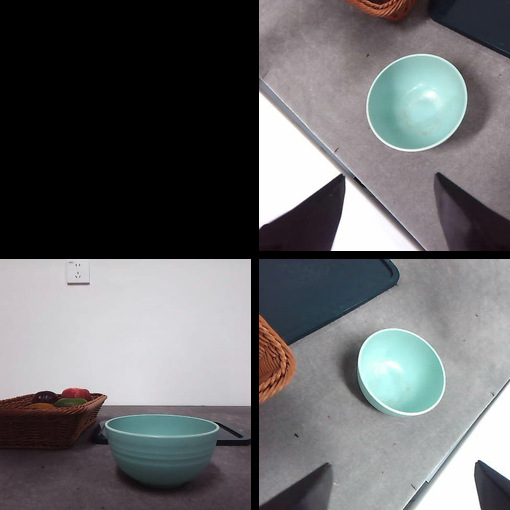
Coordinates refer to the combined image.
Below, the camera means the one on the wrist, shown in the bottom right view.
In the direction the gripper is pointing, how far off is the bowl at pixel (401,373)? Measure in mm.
288
